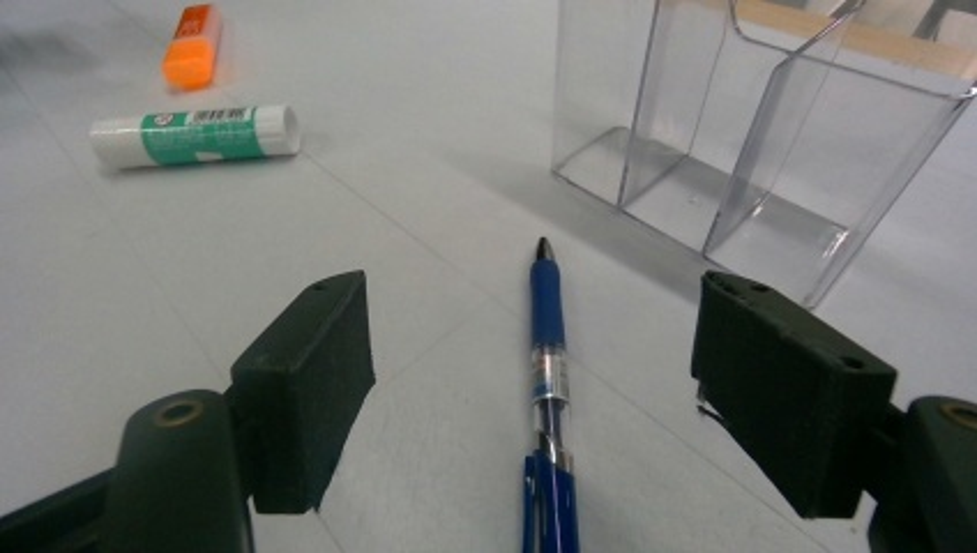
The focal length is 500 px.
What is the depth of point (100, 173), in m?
0.26
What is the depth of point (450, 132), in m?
0.27
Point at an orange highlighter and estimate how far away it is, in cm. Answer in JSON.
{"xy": [192, 54], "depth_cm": 31.5}
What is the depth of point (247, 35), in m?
0.37
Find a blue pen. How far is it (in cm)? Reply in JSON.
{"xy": [547, 491], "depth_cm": 14.2}
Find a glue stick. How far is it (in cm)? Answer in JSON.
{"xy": [236, 132], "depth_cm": 24.9}
